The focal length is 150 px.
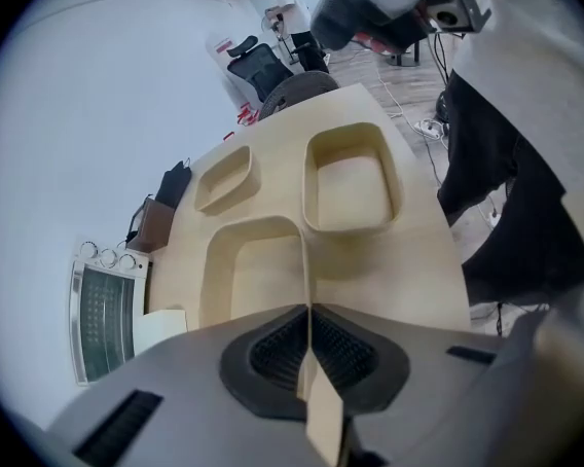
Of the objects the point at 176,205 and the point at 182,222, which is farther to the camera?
the point at 176,205

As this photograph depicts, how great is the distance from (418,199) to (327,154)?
158 millimetres

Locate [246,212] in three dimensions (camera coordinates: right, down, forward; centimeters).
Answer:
(-8.9, -4.0, 29.5)

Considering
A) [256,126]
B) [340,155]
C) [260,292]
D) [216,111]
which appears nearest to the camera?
[260,292]

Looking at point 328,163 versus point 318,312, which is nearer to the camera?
point 318,312

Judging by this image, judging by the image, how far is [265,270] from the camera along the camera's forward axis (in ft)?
0.528

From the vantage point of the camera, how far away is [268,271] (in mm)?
160

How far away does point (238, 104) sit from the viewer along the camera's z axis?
1.405 metres

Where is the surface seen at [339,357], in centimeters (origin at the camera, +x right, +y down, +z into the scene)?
(2.6, 7.2, 7.4)

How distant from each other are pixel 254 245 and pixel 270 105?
1.022m

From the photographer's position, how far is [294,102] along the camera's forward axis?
2.582 feet

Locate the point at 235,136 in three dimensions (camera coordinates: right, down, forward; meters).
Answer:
(-0.187, -0.312, 0.439)

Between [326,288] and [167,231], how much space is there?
1.659ft

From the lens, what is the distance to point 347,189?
20.9 centimetres

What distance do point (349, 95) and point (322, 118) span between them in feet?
0.365

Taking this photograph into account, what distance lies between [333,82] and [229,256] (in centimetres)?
90.7

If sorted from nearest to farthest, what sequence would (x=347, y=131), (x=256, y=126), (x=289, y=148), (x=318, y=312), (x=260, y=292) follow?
1. (x=318, y=312)
2. (x=260, y=292)
3. (x=347, y=131)
4. (x=289, y=148)
5. (x=256, y=126)

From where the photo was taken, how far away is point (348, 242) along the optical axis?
19.3 cm

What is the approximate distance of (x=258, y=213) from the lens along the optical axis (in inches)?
11.01

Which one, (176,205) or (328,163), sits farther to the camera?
(176,205)

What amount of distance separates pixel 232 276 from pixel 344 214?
0.161 metres

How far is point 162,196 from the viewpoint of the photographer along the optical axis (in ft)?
1.576

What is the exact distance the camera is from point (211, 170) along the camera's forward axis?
0.341m
